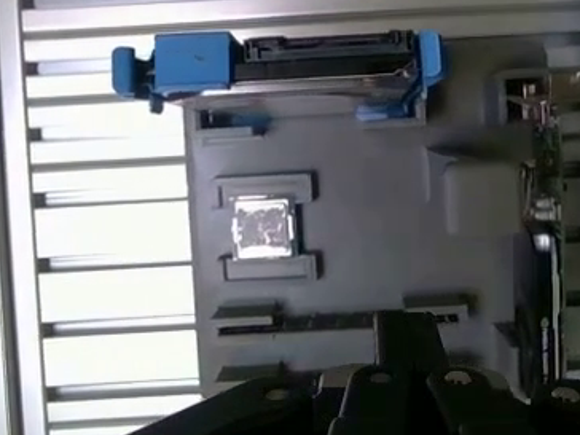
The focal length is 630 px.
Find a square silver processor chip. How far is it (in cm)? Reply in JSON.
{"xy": [262, 219], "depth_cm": 36.1}
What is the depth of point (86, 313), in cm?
38.0
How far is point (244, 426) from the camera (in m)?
0.10
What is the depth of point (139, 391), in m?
0.38
